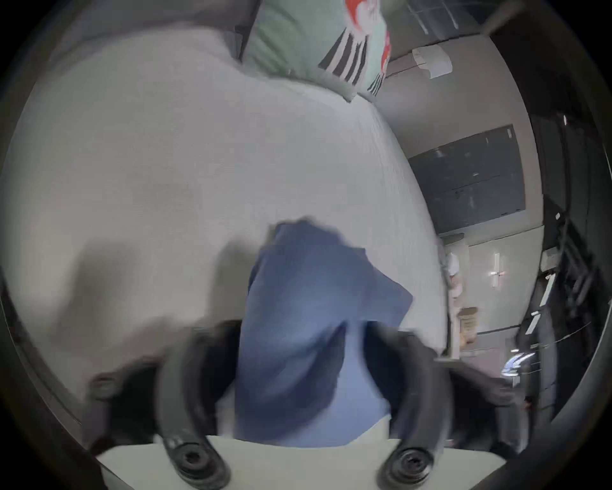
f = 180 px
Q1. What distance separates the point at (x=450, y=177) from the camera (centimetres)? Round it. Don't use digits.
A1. Two hundred five centimetres

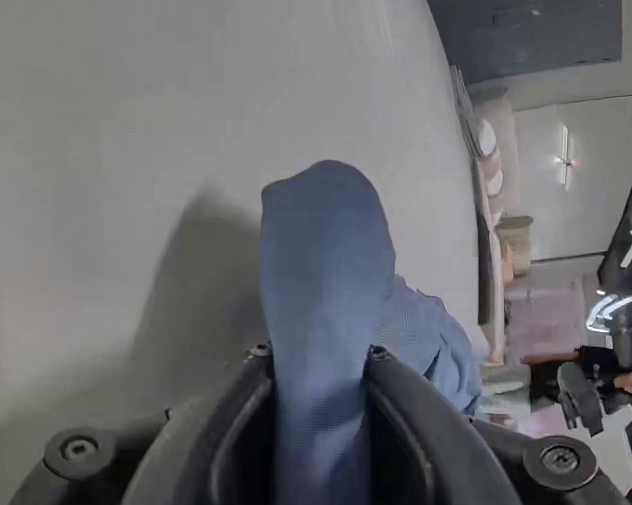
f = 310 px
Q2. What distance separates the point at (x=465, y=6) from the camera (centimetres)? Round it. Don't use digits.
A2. One hundred eighty-seven centimetres

